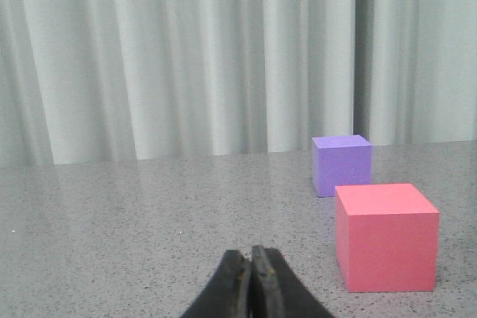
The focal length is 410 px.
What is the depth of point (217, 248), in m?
0.375
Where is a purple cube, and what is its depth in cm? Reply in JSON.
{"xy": [341, 157], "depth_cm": 47.0}
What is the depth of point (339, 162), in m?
0.472
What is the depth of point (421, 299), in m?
0.284
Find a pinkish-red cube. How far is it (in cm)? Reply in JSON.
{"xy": [387, 222], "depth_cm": 27.7}
